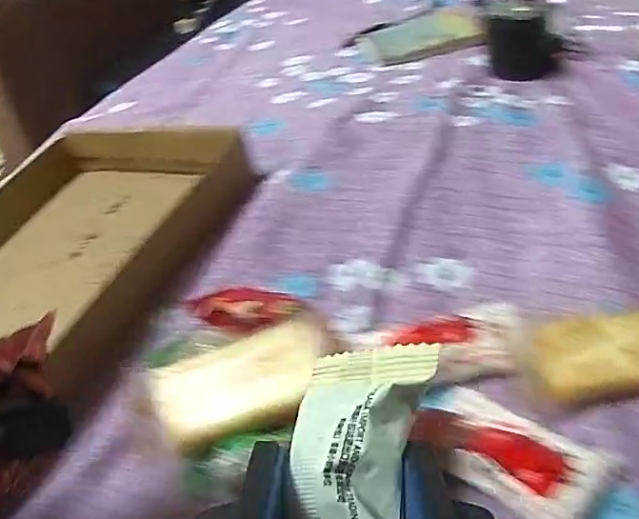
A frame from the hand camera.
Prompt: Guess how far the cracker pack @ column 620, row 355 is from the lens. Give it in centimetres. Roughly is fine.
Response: 21 centimetres

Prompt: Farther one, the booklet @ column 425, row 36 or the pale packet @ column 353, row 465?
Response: The booklet

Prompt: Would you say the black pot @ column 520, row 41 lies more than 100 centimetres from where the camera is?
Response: No

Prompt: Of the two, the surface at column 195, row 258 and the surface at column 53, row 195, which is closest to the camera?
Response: The surface at column 195, row 258

